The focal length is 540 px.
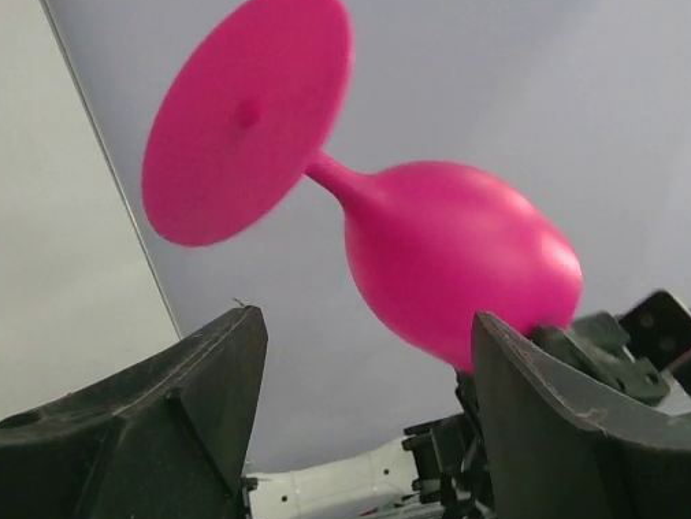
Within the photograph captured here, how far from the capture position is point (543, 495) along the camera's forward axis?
0.078 metres

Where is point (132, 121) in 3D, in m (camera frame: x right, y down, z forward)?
(-0.335, -0.217, 0.863)

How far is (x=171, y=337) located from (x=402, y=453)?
0.409 metres

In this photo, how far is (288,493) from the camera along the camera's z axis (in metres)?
0.591

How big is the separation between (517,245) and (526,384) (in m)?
0.120

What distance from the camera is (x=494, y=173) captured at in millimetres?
822

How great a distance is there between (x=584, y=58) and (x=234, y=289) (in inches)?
25.56

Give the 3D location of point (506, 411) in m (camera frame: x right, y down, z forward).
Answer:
(0.031, 0.029, 0.101)

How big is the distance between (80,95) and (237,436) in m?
0.815

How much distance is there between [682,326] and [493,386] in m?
0.250

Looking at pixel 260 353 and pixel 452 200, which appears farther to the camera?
pixel 452 200

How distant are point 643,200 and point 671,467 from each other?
2.900ft

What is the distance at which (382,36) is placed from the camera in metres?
0.790

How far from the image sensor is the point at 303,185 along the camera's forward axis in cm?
84.0

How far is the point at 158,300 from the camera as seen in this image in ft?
2.704

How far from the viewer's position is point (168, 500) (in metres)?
0.088

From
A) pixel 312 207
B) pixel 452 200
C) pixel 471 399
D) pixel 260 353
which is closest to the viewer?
pixel 260 353

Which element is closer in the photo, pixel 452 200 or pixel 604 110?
pixel 452 200

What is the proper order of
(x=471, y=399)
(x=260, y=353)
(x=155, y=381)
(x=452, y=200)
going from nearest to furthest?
(x=155, y=381) < (x=260, y=353) < (x=452, y=200) < (x=471, y=399)

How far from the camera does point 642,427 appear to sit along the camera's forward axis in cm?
6.7

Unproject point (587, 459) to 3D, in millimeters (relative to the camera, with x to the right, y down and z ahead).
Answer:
(28, 23, 60)

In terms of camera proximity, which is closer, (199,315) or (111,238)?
(111,238)

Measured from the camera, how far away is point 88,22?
2.772 ft
